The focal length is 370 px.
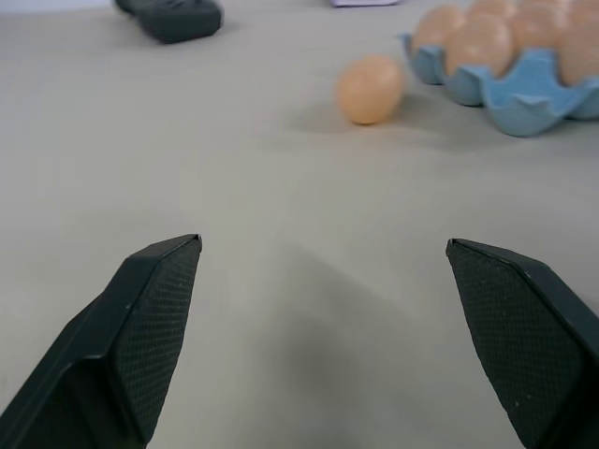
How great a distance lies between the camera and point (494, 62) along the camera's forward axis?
0.225m

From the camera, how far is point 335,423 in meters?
0.099

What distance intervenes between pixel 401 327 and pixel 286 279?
45mm

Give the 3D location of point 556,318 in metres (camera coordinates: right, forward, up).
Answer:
(0.044, 0.063, -0.016)

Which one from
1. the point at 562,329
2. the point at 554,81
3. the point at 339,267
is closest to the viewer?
the point at 562,329

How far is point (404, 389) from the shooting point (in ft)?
0.337

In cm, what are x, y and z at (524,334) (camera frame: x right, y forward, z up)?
(4.3, 6.9, -2.1)

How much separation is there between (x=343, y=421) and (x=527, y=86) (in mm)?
216

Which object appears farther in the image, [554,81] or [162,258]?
[554,81]

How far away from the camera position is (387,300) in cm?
13.2

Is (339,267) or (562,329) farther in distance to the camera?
(339,267)

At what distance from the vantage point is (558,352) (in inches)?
2.44

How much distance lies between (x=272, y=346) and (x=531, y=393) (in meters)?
0.073

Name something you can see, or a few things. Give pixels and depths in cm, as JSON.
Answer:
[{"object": "loose egg", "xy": [370, 88], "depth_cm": 22.4}]

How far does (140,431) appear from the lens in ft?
0.214

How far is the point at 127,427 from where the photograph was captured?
0.063m

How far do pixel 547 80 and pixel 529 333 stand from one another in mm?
205

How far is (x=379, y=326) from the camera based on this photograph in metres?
0.123
